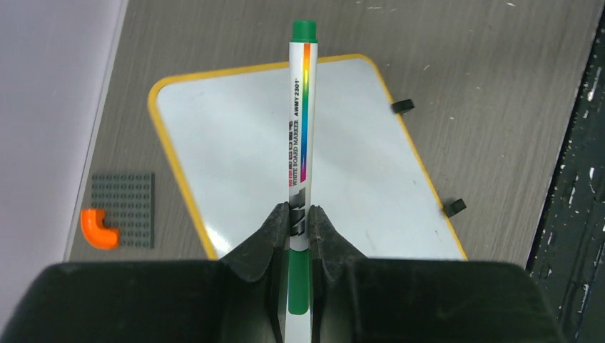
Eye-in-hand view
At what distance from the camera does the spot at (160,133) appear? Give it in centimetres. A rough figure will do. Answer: 24 centimetres
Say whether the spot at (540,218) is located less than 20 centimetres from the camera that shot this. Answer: no
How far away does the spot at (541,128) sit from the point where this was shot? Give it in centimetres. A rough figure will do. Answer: 38 centimetres
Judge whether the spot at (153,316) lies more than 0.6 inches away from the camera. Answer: yes
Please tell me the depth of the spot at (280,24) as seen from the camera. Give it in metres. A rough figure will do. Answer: 0.47 metres
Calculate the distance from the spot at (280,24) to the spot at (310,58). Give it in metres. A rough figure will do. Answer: 0.40 metres
